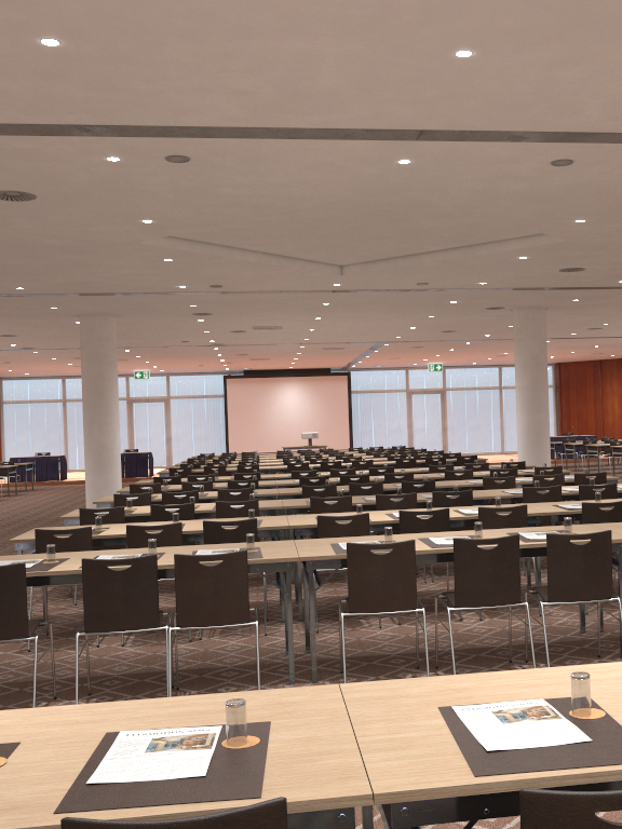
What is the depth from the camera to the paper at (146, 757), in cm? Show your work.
Edges: (87, 782), (221, 727)
Actual span across the view ≈ 38.2 cm
Apparent span = sqrt((221 - 87)^2 + (782 - 727)^2) = 145 px
Focal length ≈ 960 px
Distance from the camera = focal length * actual span / apparent span = 960 * 38.2 / 145 = 252.9 cm
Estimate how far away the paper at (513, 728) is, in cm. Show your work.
Edges: (452, 707), (591, 740)
Actual span across the view ≈ 39.5 cm
Apparent span = sqrt((591 - 452)^2 + (740 - 707)^2) = 143 px
Distance from the camera = focal length * actual span / apparent span = 960 * 39.5 / 143 = 265.2 cm
